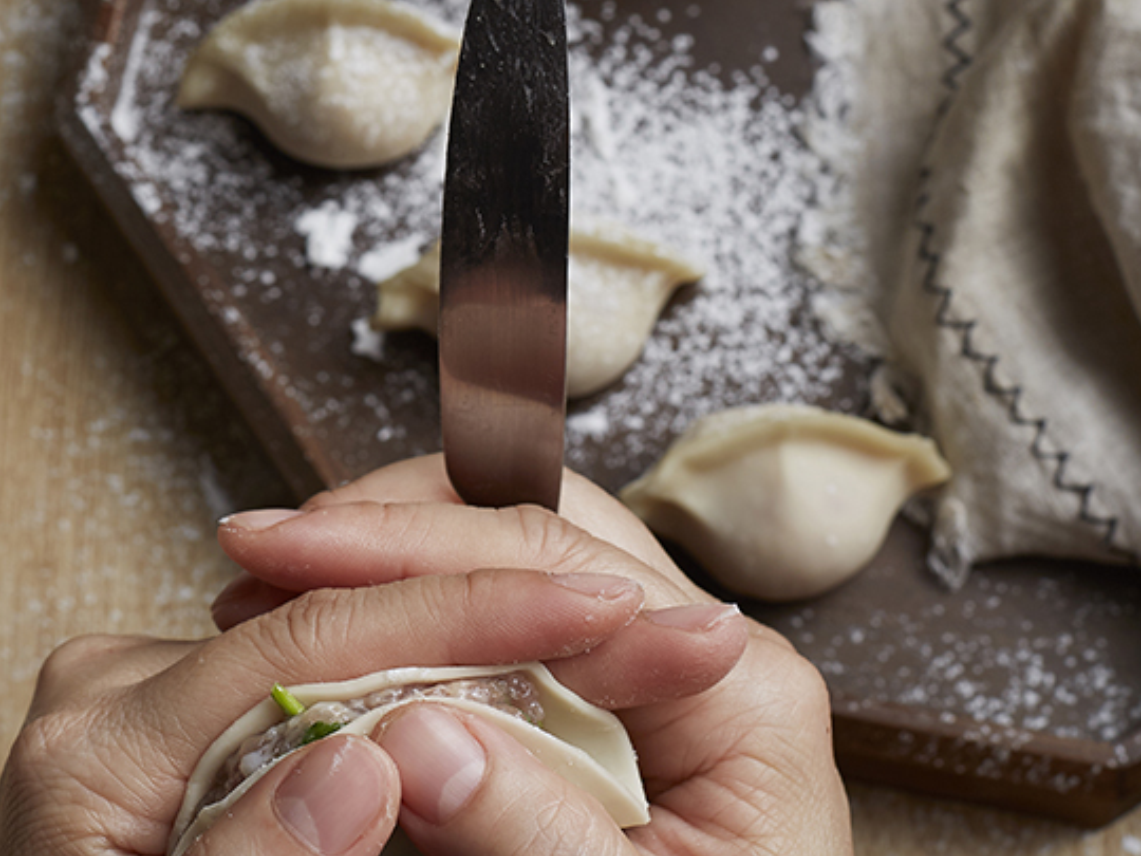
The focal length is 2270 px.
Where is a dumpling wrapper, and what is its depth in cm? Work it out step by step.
Position in the image: (550, 740)
Edge pixels: (191, 778), (626, 740)
Span in the image = √((626 − 191)² + (778 − 740)²) = 437 px
Physical span ≈ 8.5 cm
Distance from the camera = focal length × physical span ÷ span in the image = 2270 × 8.5 ÷ 437 = 44.2 cm
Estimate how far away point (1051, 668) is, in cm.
59.2
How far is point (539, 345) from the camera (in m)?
0.46
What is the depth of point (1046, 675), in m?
0.59
